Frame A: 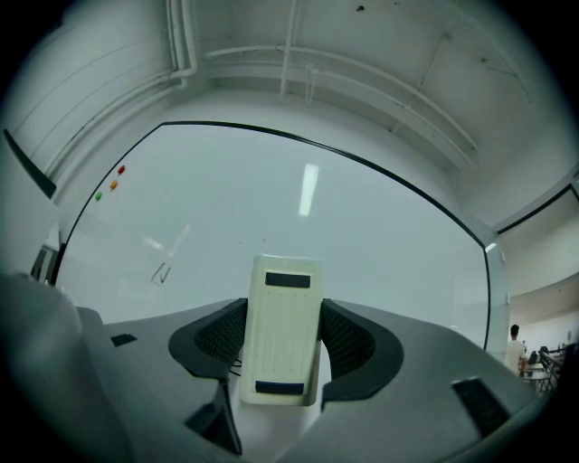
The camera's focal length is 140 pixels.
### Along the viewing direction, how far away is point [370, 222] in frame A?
around 19 cm

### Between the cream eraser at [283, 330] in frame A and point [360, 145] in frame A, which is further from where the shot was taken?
point [360, 145] in frame A

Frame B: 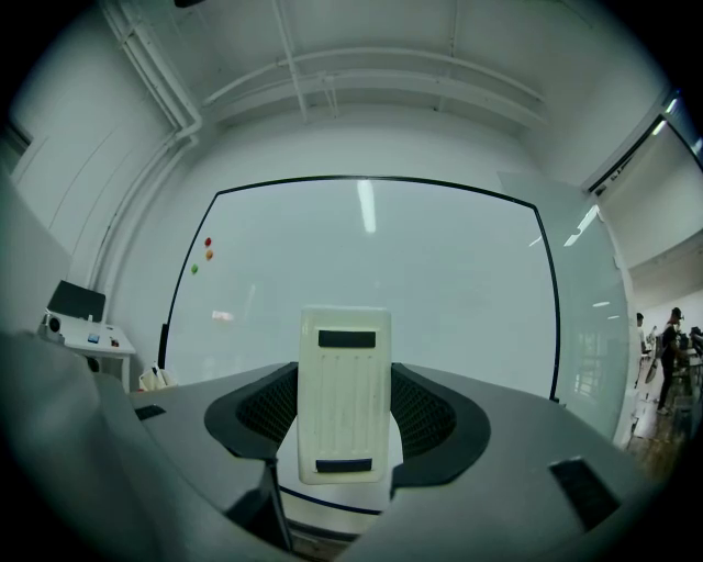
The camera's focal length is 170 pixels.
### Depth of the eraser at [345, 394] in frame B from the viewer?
around 9 cm

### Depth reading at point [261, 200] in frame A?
around 19 cm

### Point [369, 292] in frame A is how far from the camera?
around 14 cm

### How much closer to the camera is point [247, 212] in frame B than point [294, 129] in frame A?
43 cm

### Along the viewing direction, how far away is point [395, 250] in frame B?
around 37 cm

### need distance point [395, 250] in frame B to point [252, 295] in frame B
around 36 cm

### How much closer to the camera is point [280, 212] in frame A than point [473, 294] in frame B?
13 cm

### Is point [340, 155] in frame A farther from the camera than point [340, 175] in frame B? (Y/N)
N

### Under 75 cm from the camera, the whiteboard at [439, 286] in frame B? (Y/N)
Y

